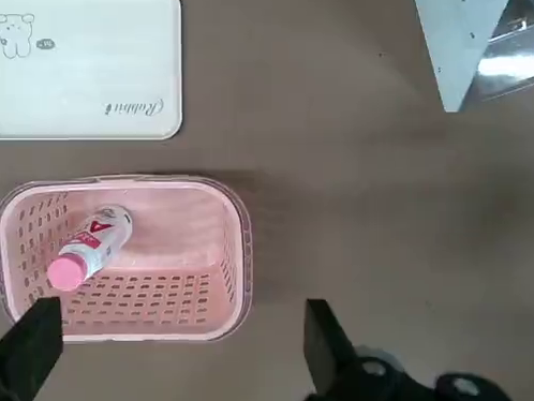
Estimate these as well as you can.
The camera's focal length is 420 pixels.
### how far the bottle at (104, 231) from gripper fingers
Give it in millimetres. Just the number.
405

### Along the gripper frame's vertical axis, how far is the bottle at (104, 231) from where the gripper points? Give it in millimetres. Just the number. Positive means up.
-77

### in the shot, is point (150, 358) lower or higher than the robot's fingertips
lower

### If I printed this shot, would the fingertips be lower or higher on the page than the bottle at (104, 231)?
lower

